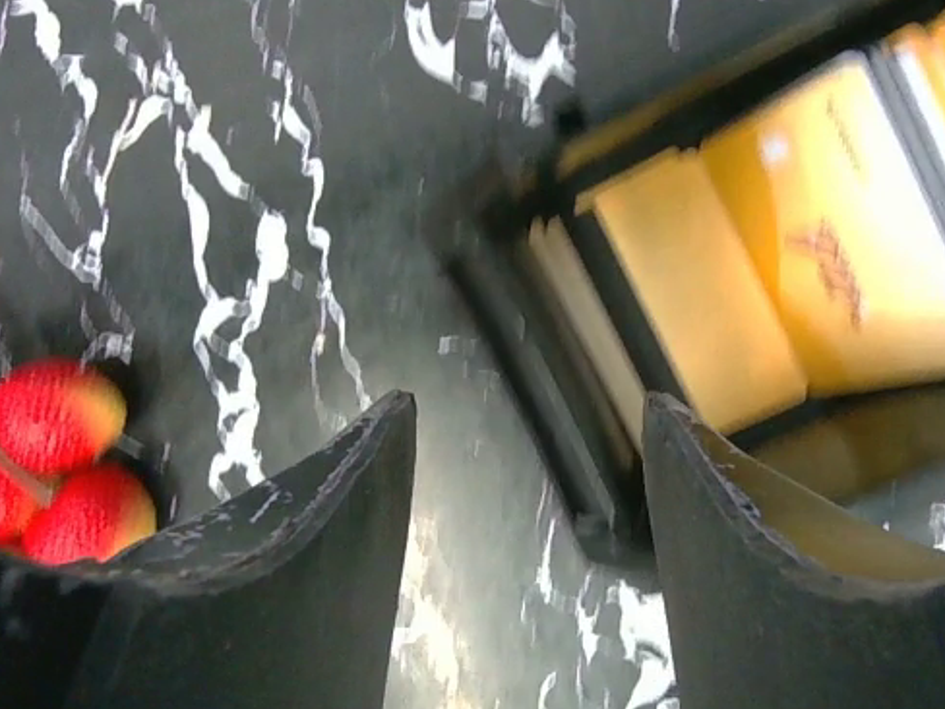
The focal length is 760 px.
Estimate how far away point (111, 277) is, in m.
0.274
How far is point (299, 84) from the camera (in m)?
0.256
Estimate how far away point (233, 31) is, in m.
0.257
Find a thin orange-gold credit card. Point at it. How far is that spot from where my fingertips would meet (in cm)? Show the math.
Where the fingertips would meet: pixel (531, 415), depth ≈ 14.9 cm
Thin orange-gold credit card: pixel (814, 177), depth ≈ 20.9 cm
Ahead = object depth − fingertip depth = 20.9 − 14.9 = 6.0 cm
Right of the fingertips ≈ 7.7 cm
Down from the fingertips ≈ -5.8 cm
Distance = √(ahead² + right² + down²) = √(6.0² + 7.7² + (-5.8)²) = 11.4 cm
